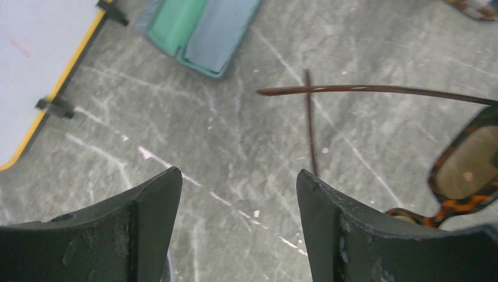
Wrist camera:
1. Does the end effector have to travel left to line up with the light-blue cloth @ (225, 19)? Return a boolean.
true
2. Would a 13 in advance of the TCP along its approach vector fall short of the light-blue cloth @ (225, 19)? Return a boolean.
false
